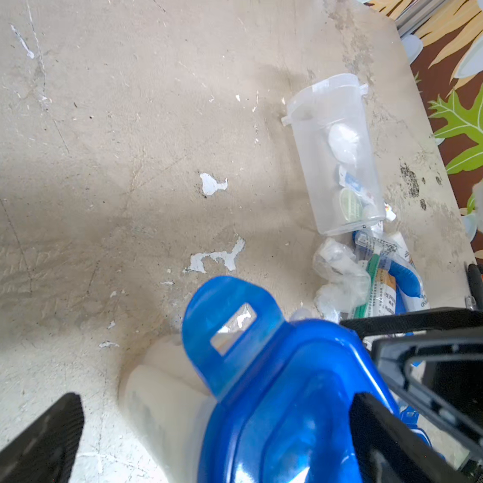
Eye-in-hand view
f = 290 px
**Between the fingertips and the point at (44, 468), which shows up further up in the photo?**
the fingertips

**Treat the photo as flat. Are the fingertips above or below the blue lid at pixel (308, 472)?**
above

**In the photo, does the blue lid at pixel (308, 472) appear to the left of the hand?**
nope

